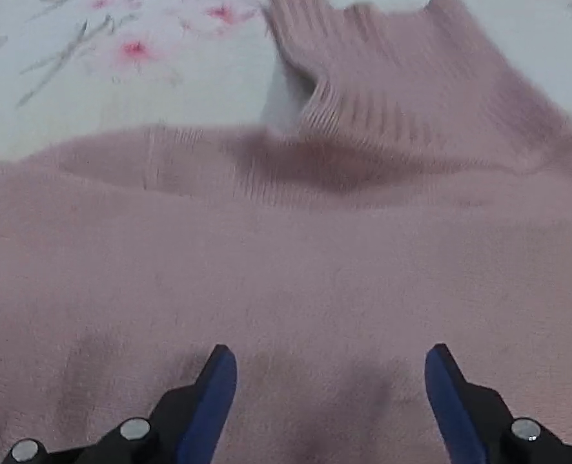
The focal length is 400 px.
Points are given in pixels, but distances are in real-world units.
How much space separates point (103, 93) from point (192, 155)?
0.237 feet

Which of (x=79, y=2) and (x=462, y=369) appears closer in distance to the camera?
(x=462, y=369)

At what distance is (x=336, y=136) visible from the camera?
161 millimetres

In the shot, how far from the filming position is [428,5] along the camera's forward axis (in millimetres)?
244

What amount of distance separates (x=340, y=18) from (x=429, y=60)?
2.47 inches

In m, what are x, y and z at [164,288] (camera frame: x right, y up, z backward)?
(-0.045, -0.020, -0.141)

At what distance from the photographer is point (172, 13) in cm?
22.7

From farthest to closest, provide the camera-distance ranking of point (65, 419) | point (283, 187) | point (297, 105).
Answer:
point (297, 105)
point (283, 187)
point (65, 419)

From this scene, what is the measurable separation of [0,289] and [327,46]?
0.682 feet

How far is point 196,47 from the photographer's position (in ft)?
0.693

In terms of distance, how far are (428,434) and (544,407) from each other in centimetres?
5.4

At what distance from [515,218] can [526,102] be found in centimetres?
9.3

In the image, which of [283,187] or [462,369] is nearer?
[462,369]

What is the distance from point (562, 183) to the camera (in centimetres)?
18.0

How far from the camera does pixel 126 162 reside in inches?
6.61

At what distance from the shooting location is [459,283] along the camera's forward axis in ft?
0.491

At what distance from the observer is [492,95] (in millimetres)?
210

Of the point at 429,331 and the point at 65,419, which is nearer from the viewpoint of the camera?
the point at 65,419

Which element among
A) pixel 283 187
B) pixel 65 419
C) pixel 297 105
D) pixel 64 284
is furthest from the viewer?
pixel 297 105

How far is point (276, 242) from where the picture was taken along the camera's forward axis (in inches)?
6.07

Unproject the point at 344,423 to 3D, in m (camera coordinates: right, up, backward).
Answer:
(0.019, -0.065, -0.122)

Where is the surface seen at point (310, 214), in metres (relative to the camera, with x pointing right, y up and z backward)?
(0.010, 0.007, -0.162)

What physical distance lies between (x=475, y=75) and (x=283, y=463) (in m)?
0.238
